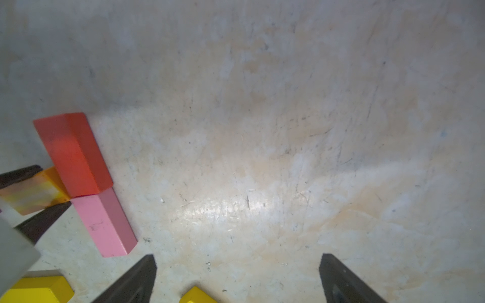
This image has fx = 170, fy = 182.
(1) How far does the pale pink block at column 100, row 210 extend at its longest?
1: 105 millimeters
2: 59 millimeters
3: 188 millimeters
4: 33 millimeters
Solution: 2
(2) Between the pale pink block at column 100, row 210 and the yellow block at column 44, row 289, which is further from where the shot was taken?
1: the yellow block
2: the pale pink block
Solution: 1
